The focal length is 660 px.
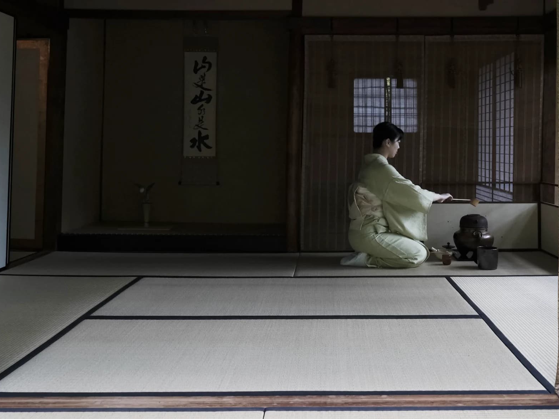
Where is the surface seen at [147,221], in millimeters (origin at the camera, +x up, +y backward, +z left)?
(-126, -6854, 1350)

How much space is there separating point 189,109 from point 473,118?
9.30ft

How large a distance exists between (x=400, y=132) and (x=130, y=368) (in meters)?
3.36

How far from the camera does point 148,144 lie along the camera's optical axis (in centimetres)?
724

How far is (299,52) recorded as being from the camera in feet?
18.9

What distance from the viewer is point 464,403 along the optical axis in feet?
7.15

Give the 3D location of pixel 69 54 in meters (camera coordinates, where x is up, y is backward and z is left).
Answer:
(1.38, -5.93, 1.85)

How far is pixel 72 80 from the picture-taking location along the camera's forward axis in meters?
6.04

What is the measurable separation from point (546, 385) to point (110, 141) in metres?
5.81

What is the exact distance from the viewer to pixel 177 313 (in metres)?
3.53

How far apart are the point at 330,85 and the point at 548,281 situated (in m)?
2.51

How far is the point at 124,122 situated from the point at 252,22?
1.75m

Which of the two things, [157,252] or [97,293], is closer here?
[97,293]

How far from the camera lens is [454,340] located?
2.92 m

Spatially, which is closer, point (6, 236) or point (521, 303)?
point (521, 303)

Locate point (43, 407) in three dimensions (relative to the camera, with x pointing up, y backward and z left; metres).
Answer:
(-0.65, -2.22, 0.78)

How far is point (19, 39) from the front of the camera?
5645 millimetres

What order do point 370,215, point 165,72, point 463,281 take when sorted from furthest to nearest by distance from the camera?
point 165,72, point 370,215, point 463,281

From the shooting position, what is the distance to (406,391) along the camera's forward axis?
2.30 meters

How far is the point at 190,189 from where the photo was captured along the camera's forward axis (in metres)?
7.27

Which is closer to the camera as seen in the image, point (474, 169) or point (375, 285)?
point (375, 285)

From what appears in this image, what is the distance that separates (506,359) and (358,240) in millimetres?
2555

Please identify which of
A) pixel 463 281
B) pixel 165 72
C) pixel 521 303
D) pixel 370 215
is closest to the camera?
pixel 521 303
